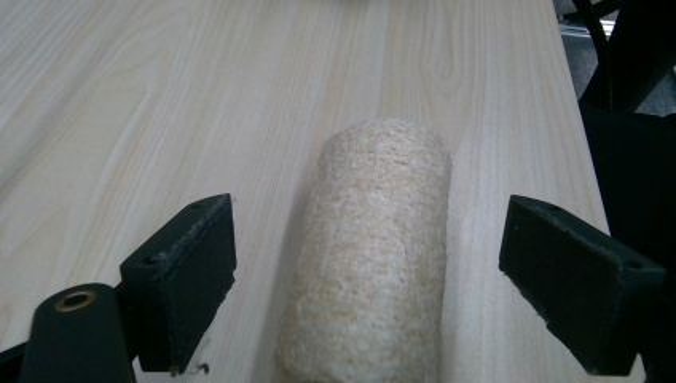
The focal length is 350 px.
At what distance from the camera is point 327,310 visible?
89 millimetres

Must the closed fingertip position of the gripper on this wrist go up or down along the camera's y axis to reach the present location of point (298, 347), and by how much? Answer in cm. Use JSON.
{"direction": "down", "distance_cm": 3.2}

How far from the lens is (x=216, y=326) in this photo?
0.425 ft

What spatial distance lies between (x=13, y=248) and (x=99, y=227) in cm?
3.4

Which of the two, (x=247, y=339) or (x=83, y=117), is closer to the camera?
(x=247, y=339)

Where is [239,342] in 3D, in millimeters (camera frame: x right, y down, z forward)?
(-36, 56, 127)

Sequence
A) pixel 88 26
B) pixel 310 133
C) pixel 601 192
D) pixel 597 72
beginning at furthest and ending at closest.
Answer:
pixel 597 72 > pixel 601 192 > pixel 88 26 > pixel 310 133

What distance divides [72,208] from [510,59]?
23.8 centimetres

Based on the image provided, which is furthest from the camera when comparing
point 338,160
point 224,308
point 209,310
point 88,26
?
point 88,26

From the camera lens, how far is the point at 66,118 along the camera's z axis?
0.572ft

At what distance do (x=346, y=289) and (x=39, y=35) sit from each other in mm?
242

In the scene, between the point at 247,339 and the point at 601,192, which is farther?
the point at 601,192

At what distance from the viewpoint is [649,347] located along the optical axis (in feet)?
0.208

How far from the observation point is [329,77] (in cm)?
19.1

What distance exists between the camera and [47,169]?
16.0cm

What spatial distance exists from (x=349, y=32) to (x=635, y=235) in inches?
9.68

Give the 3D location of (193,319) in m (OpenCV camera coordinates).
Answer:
(-0.030, 0.027, 0.072)

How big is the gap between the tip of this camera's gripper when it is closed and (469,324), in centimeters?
6.2

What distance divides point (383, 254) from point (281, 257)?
0.062 metres

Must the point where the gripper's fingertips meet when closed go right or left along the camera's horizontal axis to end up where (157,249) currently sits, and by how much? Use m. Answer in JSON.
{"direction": "left", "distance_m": 0.045}

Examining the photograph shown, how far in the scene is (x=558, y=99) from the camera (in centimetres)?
18.6

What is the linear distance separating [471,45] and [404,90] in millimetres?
57

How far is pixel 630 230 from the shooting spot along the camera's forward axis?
0.816ft

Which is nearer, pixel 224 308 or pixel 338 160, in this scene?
pixel 338 160

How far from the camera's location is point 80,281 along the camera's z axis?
0.447 feet

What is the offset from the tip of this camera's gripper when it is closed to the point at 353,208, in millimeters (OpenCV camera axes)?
(-5, -3, -13)

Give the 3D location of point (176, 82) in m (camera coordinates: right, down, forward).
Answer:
(-0.088, -0.060, 0.188)
